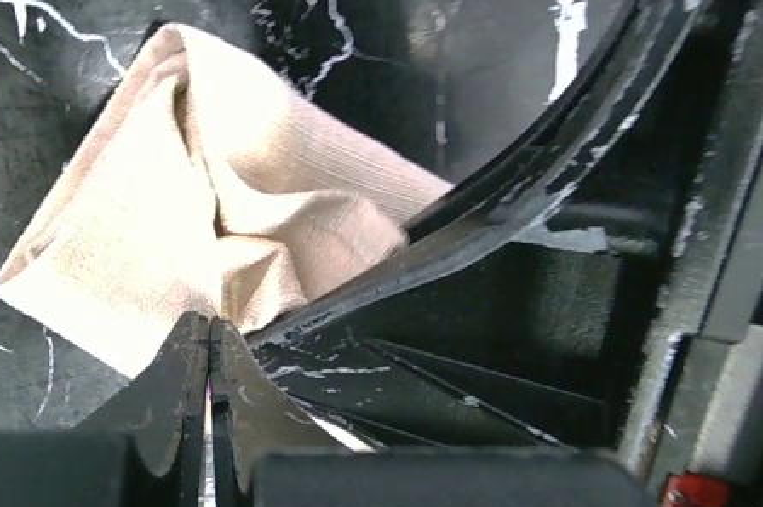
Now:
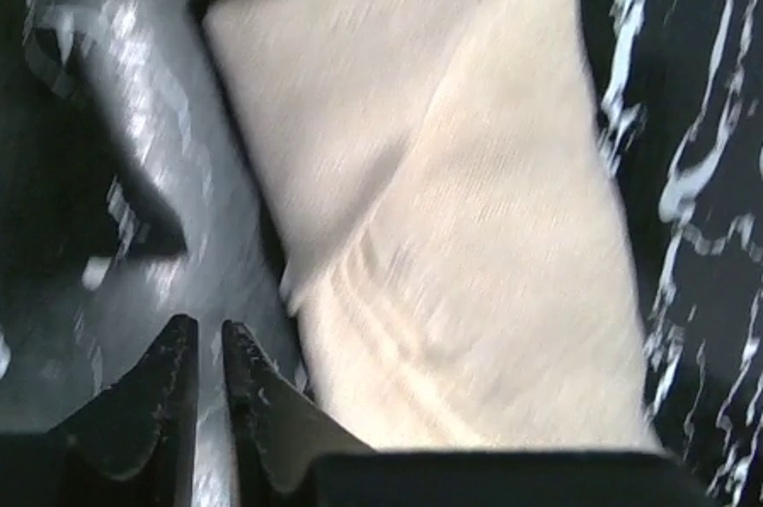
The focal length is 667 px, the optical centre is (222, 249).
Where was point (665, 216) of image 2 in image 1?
hidden
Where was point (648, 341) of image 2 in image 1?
hidden
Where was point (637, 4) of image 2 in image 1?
[571, 1]
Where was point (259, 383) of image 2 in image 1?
on the gripper
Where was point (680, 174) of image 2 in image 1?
hidden
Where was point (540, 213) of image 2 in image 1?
hidden
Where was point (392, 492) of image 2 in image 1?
on the gripper
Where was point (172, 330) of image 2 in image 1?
on the gripper
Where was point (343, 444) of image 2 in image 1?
on the gripper
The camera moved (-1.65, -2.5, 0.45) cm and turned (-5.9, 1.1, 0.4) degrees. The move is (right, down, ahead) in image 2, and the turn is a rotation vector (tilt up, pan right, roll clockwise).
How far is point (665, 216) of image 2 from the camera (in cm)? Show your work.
Same point in image 1: hidden, so can't triangulate
Depth: about 21.6 cm
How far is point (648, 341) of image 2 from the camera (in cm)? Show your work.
Same point in image 1: hidden, so can't triangulate
Depth: about 23.7 cm
